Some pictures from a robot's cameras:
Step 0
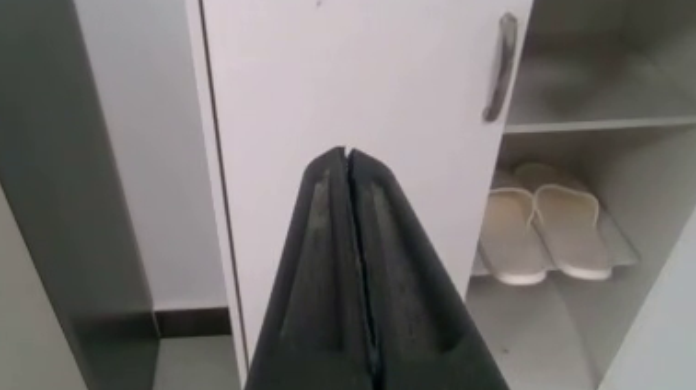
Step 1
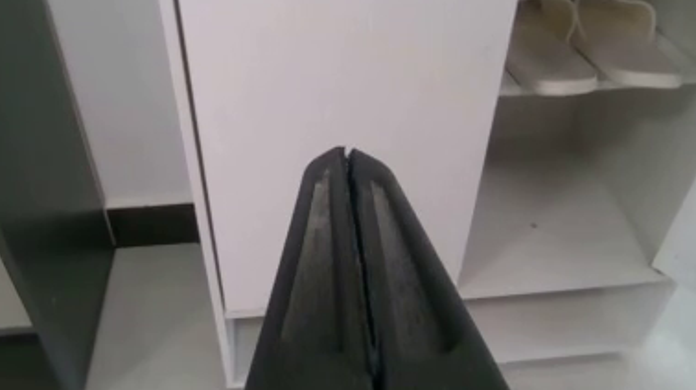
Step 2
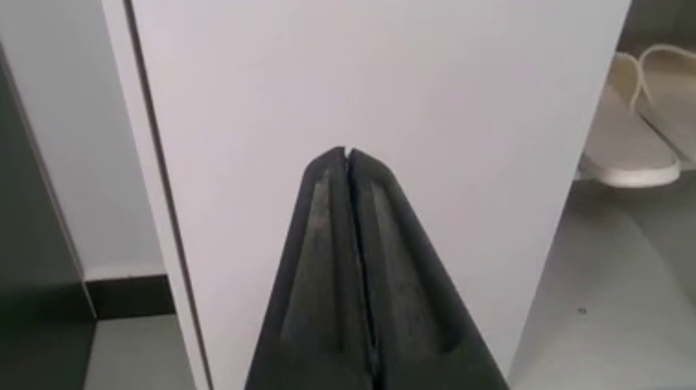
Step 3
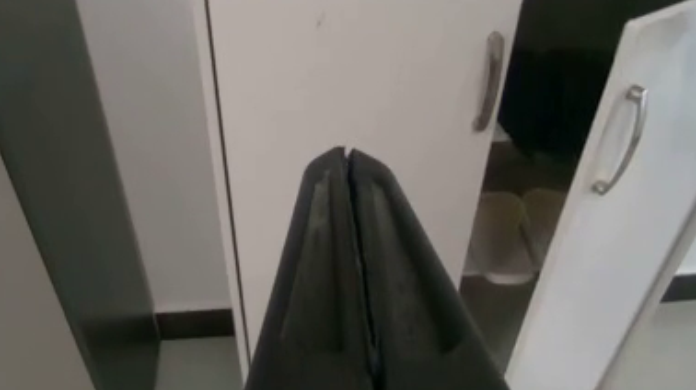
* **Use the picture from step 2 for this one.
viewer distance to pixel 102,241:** 67.8 cm.
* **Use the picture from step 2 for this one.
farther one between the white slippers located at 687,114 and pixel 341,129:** The white slippers located at 687,114.
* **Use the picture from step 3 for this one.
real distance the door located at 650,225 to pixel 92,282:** 62.1 cm.
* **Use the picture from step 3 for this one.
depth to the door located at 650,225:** 64.0 cm.
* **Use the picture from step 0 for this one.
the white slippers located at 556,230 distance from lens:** 75.4 cm.
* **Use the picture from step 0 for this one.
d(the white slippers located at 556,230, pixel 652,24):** 25.6 cm.
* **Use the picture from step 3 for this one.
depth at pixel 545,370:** 72.2 cm.
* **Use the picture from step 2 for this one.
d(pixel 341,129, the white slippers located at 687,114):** 32.0 cm.
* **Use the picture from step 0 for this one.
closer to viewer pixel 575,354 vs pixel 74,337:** Pixel 74,337.
